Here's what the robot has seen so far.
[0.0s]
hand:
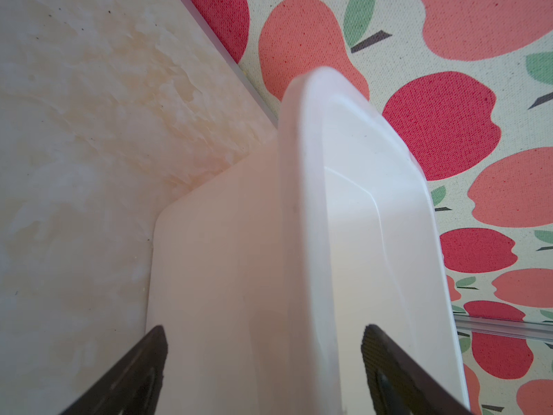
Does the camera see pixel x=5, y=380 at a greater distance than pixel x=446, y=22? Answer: No.
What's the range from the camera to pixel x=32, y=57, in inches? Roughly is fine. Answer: The depth is 6in.
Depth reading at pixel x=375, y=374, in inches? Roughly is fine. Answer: That's 3in.
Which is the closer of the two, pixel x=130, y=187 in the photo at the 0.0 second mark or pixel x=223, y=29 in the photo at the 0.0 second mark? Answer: Pixel x=130, y=187 in the photo at the 0.0 second mark, I think.
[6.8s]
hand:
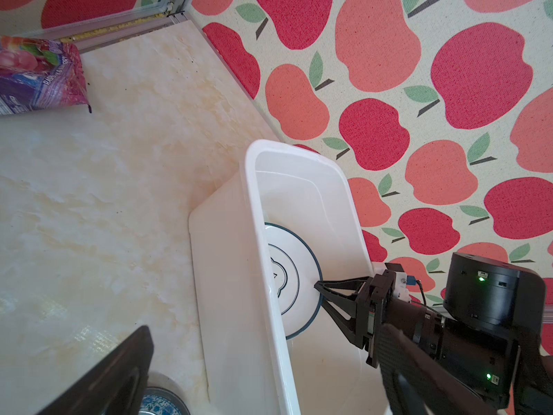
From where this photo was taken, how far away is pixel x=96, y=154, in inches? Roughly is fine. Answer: Somewhere near 12in.
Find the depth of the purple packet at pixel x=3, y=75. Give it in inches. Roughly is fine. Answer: It's roughly 8in from the lens.
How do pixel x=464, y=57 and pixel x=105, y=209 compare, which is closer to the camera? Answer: Should be pixel x=105, y=209.
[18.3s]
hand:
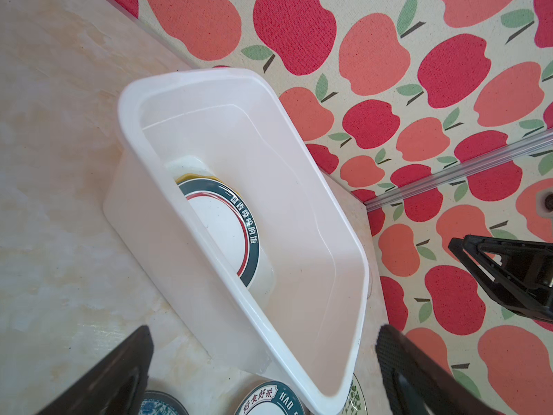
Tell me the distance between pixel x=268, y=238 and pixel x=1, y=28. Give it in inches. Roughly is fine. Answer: That's roughly 18in.
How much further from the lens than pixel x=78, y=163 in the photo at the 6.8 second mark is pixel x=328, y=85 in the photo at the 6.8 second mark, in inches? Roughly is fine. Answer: by 10in
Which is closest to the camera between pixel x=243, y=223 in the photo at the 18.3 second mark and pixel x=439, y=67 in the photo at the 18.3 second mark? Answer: The closer one is pixel x=243, y=223 in the photo at the 18.3 second mark.
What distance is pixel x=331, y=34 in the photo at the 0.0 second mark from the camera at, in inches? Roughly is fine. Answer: Maybe 11in.
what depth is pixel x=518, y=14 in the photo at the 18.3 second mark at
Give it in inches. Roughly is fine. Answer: Its depth is about 19in.
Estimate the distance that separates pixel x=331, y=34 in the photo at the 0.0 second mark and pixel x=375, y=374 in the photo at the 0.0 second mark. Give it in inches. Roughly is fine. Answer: Roughly 13in.
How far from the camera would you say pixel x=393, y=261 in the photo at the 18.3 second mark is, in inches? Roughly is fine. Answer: Approximately 35in.
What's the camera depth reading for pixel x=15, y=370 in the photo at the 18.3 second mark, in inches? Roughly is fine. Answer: 8in, roughly.
